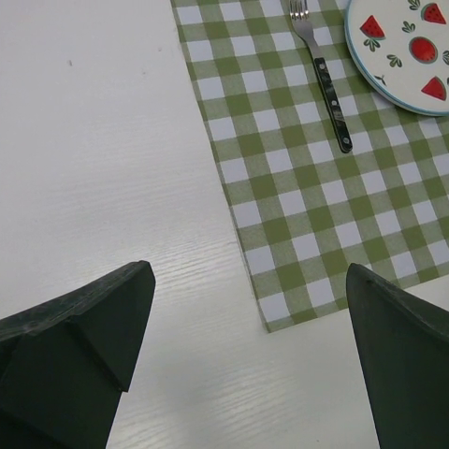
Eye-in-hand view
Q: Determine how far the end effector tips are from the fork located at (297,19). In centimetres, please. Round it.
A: Approximately 40 centimetres.
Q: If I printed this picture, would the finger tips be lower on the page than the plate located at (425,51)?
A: Yes.
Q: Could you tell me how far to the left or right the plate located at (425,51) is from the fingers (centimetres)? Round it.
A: 21 centimetres right.
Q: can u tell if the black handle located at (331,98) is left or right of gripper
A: Right.
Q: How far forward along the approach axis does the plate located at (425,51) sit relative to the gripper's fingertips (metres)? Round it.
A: Approximately 0.38 metres.
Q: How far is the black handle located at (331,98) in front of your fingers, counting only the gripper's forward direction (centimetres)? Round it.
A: Approximately 29 centimetres.
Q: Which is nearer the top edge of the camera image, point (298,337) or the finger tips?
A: The finger tips.
